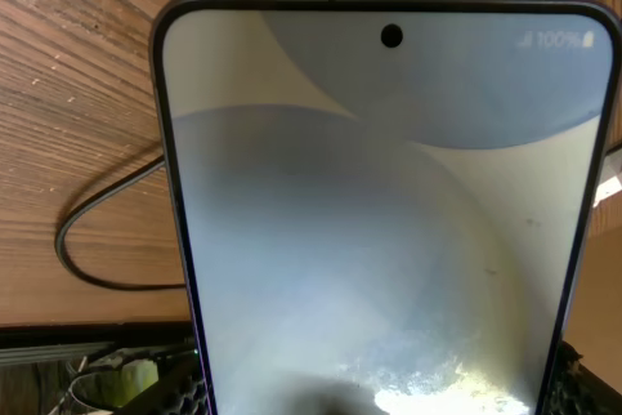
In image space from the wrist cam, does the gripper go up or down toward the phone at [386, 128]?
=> Up
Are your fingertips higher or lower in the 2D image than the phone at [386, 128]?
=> Lower
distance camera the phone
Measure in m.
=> 0.068 m
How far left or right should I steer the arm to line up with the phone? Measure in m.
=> Right 0.005 m
